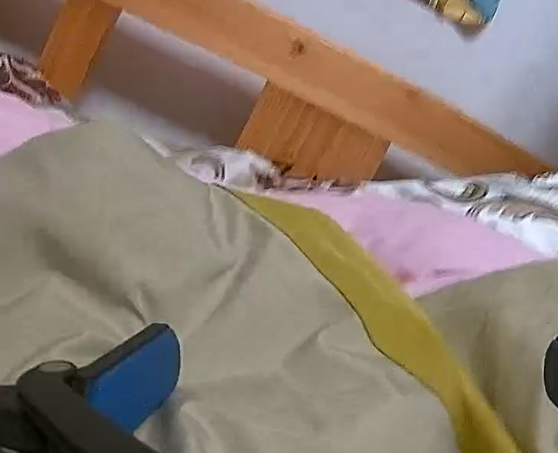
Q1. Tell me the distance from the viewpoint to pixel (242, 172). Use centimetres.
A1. It's 41.9 centimetres away.

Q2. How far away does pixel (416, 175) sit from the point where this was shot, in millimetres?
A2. Looks like 492 millimetres.

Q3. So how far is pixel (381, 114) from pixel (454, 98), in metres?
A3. Looks like 0.118 metres.

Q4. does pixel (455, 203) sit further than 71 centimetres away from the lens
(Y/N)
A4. N

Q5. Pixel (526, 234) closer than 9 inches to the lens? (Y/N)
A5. N

